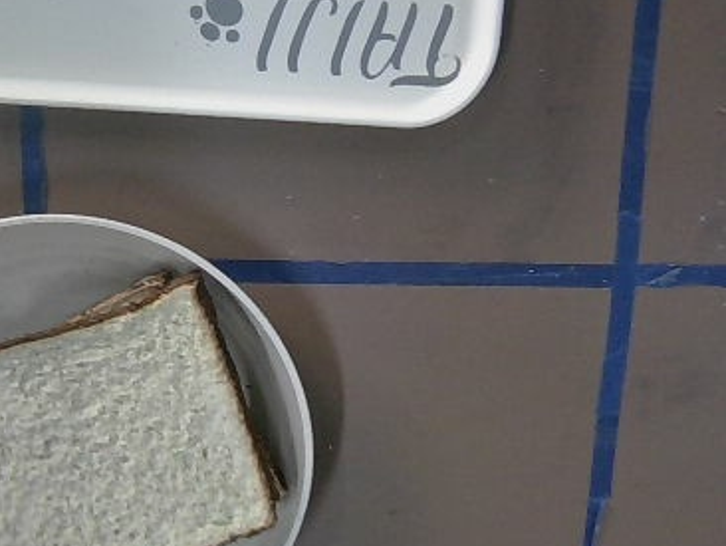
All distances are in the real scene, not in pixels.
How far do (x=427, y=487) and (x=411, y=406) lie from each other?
39 mm

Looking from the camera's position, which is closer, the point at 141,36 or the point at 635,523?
the point at 141,36

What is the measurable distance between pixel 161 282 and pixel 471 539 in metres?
0.181

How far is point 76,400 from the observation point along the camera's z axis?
353 mm

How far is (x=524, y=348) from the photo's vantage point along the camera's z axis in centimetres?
39.8

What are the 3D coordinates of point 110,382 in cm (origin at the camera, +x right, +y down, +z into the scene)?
(-9.8, 4.2, 35.3)

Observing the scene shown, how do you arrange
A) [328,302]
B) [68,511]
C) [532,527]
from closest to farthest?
[68,511]
[328,302]
[532,527]

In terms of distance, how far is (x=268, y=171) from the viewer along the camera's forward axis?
376 millimetres

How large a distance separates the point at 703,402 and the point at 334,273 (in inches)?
6.76

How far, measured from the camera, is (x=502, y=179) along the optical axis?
38.2 centimetres

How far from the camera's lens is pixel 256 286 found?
387mm

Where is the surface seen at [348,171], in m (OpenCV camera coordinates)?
(-0.006, -0.041, 0.378)

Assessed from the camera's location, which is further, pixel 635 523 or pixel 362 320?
pixel 635 523

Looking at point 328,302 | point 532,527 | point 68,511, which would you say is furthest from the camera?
point 532,527

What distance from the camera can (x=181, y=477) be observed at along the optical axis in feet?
1.185

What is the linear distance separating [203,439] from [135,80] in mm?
144

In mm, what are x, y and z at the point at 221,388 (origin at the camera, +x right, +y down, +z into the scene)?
(-55, 45, 356)

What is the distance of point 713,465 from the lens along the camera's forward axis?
0.414 m

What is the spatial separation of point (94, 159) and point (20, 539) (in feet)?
0.500

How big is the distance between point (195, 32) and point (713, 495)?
0.300 meters

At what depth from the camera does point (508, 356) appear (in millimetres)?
398

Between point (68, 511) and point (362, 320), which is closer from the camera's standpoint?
point (68, 511)

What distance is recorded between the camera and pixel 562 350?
39.9 centimetres
